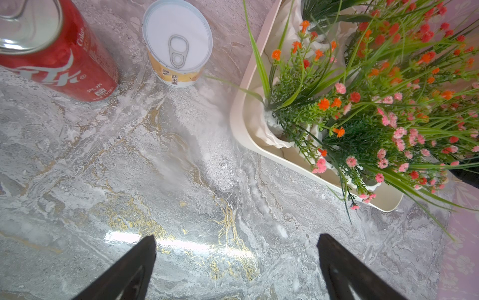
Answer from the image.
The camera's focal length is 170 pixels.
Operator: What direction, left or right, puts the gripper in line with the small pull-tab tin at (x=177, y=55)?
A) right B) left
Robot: B) left
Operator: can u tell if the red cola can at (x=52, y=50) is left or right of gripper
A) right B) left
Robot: B) left
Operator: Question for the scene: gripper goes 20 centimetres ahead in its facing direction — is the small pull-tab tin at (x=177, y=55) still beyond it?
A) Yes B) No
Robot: B) No
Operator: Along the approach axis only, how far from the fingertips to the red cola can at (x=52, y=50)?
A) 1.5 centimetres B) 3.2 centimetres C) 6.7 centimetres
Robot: C) 6.7 centimetres
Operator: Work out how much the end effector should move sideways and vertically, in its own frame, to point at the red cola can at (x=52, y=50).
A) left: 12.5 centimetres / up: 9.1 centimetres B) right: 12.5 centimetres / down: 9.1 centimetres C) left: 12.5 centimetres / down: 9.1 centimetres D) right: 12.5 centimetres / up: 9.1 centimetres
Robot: A) left: 12.5 centimetres / up: 9.1 centimetres
